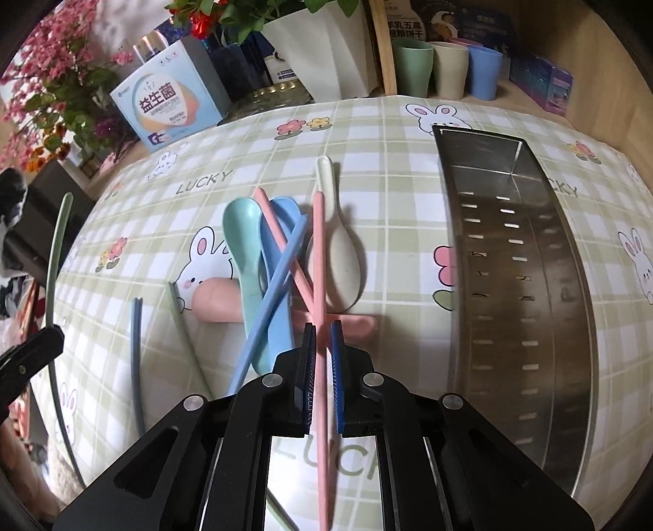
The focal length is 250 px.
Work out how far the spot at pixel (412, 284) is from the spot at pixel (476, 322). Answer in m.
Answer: 0.050 m.
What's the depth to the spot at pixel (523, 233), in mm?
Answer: 154 mm.
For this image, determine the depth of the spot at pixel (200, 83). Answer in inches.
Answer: 14.7 in.
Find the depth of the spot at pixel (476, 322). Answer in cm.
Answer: 13.5 cm.
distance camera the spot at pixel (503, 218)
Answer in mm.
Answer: 165 mm.
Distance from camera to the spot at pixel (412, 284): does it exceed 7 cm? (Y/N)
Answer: Y.
